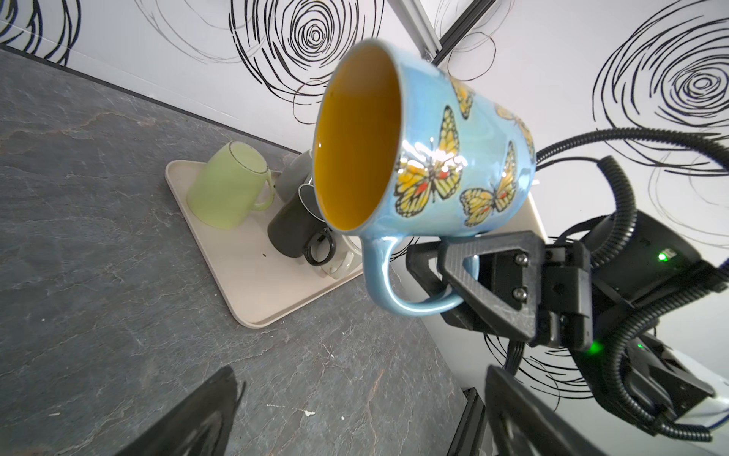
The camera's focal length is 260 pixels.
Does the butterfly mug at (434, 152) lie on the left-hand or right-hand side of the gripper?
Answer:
Right.
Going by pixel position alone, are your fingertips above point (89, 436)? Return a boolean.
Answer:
True.
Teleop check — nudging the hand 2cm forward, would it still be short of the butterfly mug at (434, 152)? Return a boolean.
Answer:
True
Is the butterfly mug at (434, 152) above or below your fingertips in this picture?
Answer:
Above.
